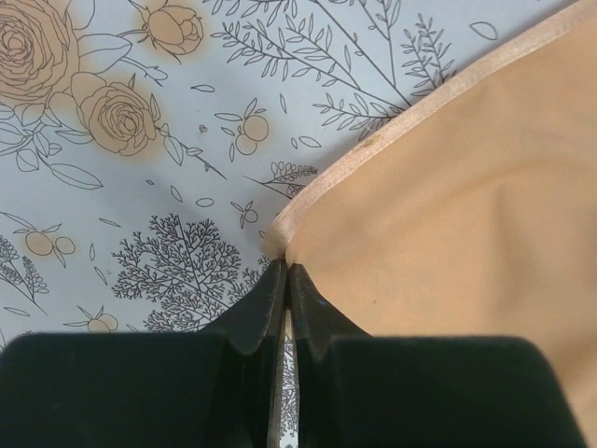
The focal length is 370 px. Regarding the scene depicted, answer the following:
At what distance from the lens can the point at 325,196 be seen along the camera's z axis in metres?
0.15

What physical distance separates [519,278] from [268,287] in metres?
0.13

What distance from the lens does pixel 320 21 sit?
13.1 centimetres

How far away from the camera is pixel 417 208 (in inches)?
6.13

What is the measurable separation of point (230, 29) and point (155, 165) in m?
0.06

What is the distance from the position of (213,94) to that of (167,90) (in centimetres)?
1.7

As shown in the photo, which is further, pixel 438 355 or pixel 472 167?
pixel 472 167

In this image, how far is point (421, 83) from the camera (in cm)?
14.0

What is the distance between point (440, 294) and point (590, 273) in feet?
0.22

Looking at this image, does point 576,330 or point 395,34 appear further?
point 576,330

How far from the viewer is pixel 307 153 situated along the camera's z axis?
0.486 feet

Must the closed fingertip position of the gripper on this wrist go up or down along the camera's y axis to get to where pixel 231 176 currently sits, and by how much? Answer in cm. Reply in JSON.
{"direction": "up", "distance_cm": 3.9}

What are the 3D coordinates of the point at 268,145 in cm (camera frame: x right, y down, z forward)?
(-0.9, -3.3, 14.6)

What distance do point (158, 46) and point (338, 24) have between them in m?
0.07

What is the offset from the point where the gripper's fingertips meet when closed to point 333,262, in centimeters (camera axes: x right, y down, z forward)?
(2.0, -0.2, 1.5)

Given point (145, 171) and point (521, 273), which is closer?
point (145, 171)

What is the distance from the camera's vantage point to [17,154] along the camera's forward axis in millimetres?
143

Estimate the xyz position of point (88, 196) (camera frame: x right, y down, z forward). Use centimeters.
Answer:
(-8.4, -1.3, 15.0)

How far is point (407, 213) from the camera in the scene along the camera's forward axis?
0.16 meters

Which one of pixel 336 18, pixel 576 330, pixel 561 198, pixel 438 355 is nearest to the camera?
pixel 438 355

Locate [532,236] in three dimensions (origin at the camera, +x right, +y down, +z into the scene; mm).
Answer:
(107, 4, 161)

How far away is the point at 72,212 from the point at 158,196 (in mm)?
37

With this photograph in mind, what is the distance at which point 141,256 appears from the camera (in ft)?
0.53

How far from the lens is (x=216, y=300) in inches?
6.73

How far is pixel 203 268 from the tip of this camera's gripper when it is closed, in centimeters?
4.1

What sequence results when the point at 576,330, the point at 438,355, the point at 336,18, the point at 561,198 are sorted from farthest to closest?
1. the point at 576,330
2. the point at 561,198
3. the point at 336,18
4. the point at 438,355

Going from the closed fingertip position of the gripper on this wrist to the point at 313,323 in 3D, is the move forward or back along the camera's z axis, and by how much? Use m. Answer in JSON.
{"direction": "back", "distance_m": 0.064}
